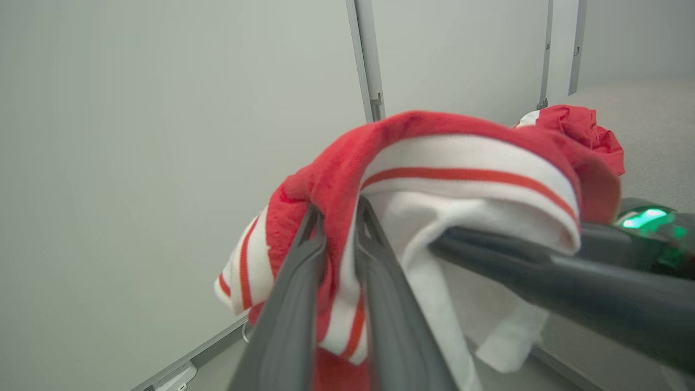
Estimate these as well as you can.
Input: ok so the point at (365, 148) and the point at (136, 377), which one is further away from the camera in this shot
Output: the point at (136, 377)
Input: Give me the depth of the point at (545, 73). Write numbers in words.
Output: one hundred thirty-two centimetres
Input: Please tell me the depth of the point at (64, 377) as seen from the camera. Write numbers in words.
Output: fifty centimetres
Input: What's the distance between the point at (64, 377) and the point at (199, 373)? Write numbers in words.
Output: twenty-seven centimetres
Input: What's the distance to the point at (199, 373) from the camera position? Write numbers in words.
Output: sixty-six centimetres
